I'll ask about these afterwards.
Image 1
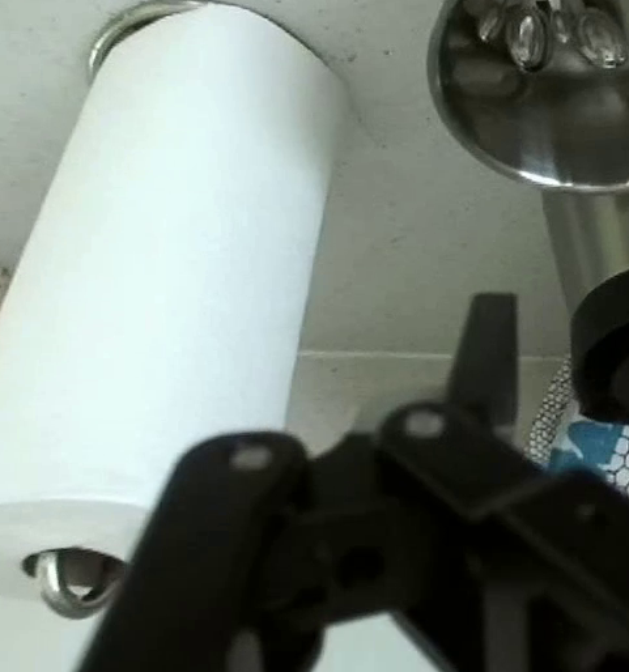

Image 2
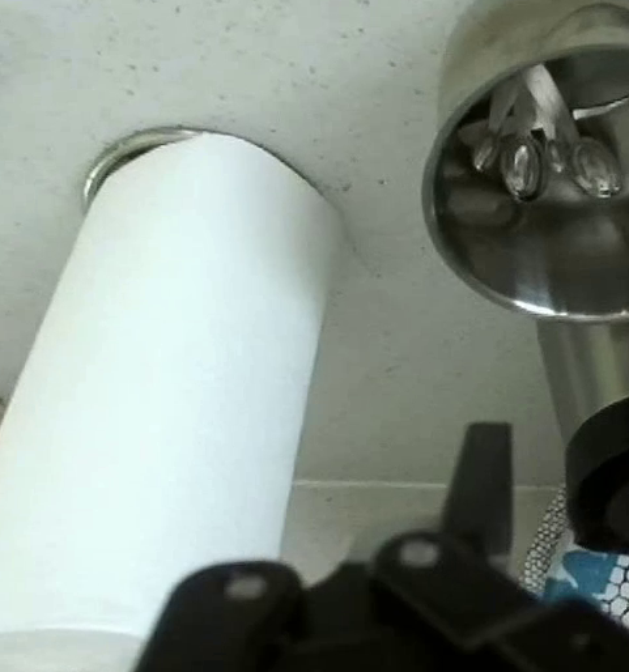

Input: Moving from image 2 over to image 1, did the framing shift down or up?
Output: Down
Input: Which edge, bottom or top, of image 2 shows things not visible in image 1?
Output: Top
